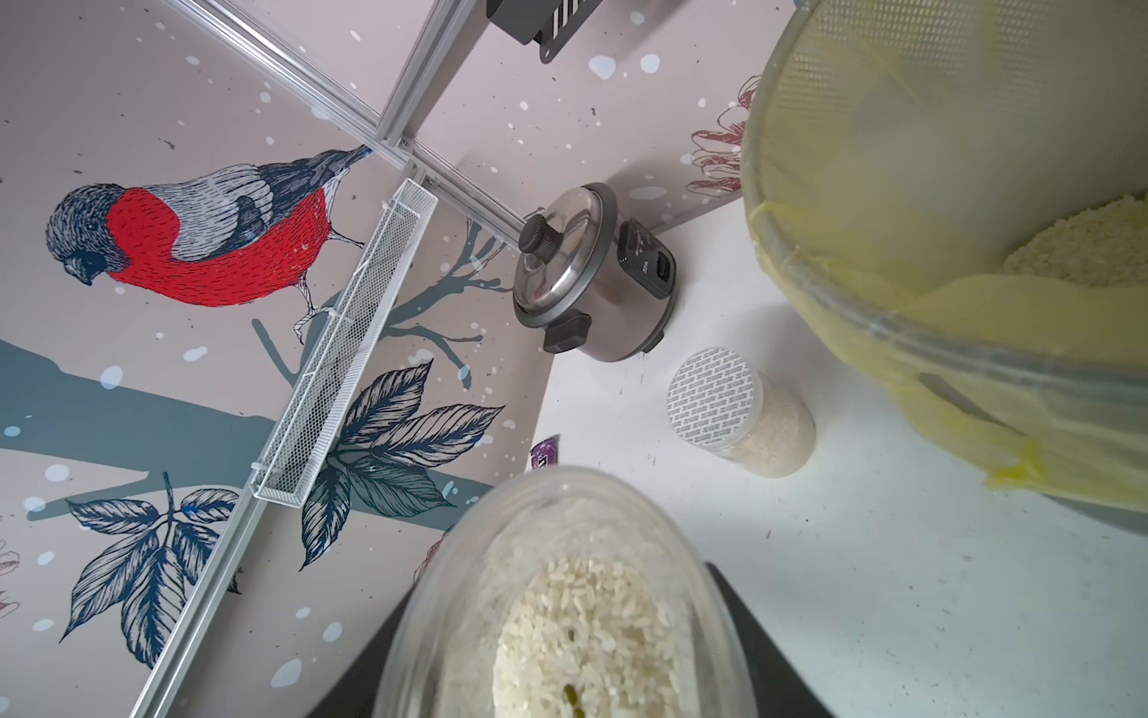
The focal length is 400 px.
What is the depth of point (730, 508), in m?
0.420
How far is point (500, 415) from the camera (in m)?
0.789
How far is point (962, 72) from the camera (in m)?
0.224
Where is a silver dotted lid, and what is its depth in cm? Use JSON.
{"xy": [715, 387], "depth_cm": 34.4}
